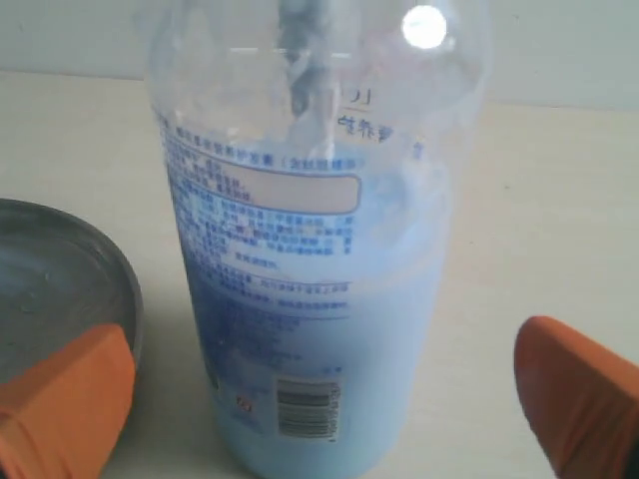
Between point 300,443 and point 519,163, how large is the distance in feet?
0.99

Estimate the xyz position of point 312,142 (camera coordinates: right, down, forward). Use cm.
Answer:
(-0.1, -1.6, 10.1)

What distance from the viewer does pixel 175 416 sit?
0.253 ft

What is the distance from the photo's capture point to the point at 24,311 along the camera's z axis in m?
0.27

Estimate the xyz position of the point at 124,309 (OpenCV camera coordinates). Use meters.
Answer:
(-0.099, 0.045, 0.252)

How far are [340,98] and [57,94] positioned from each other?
0.46 meters

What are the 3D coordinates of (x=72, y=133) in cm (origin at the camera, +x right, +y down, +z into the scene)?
(-20.6, -7.4, 41.7)

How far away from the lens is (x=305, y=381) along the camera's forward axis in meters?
0.15

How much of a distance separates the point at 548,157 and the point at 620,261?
0.399 ft

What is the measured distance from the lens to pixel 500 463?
6.3 cm

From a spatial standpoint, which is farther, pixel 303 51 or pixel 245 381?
pixel 245 381

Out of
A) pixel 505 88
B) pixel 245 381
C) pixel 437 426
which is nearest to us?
pixel 437 426

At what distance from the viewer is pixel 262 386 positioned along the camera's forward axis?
6.06 inches

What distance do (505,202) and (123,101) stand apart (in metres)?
0.35

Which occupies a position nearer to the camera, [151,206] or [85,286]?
[85,286]

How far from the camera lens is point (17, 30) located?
0.48m

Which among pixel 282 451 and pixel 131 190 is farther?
pixel 131 190

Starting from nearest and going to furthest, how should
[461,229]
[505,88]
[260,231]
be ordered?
1. [260,231]
2. [461,229]
3. [505,88]

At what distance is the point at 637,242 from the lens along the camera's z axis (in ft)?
1.04

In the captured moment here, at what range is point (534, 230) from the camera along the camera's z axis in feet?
1.07

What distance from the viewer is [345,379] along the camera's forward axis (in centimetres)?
14.9

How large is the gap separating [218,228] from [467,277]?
0.677 ft

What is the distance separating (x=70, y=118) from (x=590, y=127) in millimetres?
460
